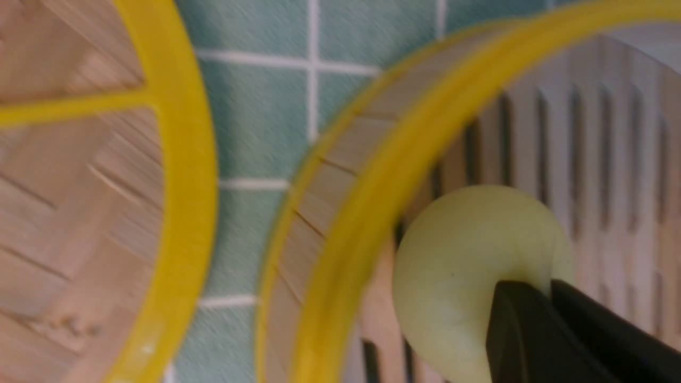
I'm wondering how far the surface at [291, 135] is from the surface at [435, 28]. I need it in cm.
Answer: 7 cm
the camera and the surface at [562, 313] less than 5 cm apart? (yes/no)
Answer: no
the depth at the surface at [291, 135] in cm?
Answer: 16 cm
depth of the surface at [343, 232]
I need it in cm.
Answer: 11 cm
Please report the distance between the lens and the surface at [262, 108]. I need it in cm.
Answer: 16 cm
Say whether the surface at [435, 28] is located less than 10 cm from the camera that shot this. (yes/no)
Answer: no
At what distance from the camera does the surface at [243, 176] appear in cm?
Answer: 16 cm
